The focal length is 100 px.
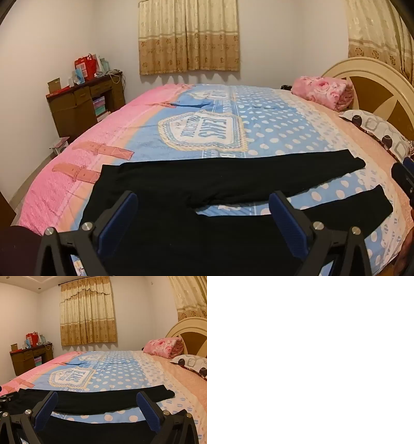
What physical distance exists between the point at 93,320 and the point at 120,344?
0.894 metres

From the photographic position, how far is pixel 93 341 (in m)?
2.347

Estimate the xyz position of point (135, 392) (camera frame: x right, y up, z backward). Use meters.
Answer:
(0.158, -0.157, -0.426)

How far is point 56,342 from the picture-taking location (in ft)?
8.239

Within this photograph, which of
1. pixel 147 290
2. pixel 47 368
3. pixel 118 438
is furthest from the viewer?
pixel 147 290

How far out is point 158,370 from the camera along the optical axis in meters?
0.669

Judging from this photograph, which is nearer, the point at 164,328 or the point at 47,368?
the point at 47,368

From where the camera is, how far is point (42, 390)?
0.437 m

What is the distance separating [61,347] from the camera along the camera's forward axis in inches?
99.61

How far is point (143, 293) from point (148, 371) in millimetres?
2357

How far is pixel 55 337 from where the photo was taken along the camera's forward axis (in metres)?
2.474

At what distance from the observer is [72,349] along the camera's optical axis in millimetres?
2514

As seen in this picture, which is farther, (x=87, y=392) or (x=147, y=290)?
(x=147, y=290)

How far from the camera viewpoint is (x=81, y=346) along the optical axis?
8.128 feet

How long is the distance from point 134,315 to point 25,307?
308.7cm

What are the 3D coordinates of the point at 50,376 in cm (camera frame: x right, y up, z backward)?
(-39.9, -12.3, -62.7)

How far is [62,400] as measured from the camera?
38.3cm

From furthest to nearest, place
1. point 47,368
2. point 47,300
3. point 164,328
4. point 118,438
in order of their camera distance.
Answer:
point 47,300 > point 164,328 > point 47,368 > point 118,438

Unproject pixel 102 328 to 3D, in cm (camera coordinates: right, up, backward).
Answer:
(-0.4, 76.5, -226.0)

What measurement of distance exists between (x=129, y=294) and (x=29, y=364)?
2935 mm

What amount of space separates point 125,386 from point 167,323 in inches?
64.41

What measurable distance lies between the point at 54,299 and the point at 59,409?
3083 millimetres
